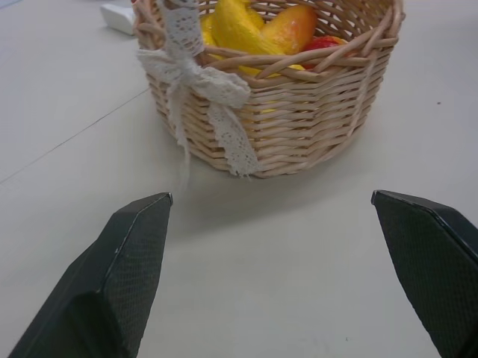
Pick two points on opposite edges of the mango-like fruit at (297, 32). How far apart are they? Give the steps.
True size ≈ 4.2 cm
Edge pixels: (279, 14), (308, 43)
Size in pixels = √((308 − 279)² + (43 − 14)²) = 41 px
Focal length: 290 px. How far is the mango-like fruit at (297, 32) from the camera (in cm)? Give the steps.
Depth = focal length × true size ÷ size in pixels = 290 × 4.2 ÷ 41 = 29.7 cm
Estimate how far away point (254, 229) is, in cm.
22.8
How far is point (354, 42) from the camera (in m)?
0.18
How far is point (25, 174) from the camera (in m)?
0.27
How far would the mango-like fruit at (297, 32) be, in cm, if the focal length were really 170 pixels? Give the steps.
Depth = focal length × true size ÷ size in pixels = 170 × 4.2 ÷ 41 = 17.4 cm
